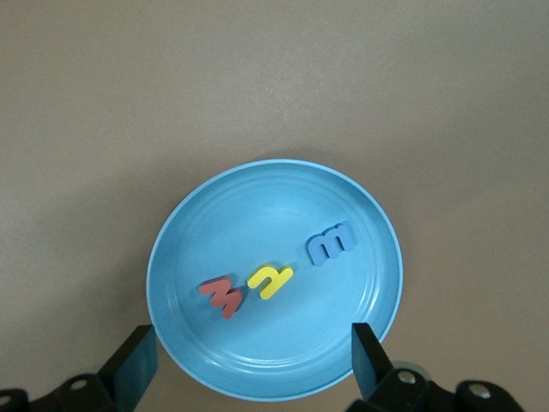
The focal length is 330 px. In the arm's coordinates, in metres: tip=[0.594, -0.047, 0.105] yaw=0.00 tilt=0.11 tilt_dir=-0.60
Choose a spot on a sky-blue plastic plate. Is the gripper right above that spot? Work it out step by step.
Sky-blue plastic plate: pixel (370, 275)
Spot straight below the gripper: (249, 258)
Gap right in the image ≈ 0.099 m
Gap up in the image ≈ -0.017 m
Image right, in the arm's axes = (cos(yaw), sin(yaw)) = (cos(0.00), sin(0.00)) = (1.000, 0.000)
Image up, in the arm's axes = (-sin(yaw), cos(yaw)) = (0.000, 1.000)
Move = gap right × image right + gap up × image up = 0.099 × (1.000, 0.000) + (-0.017) × (0.000, 1.000) = (0.099, -0.017) m
Target = tip + move = (0.594, -0.047) + (0.099, -0.017) = (0.693, -0.064) m
Length of the move = √(0.099² + (-0.017)²) = 0.100 m
Lined up (within 0.02 m)? 0.100 ≥ 0.02, so no
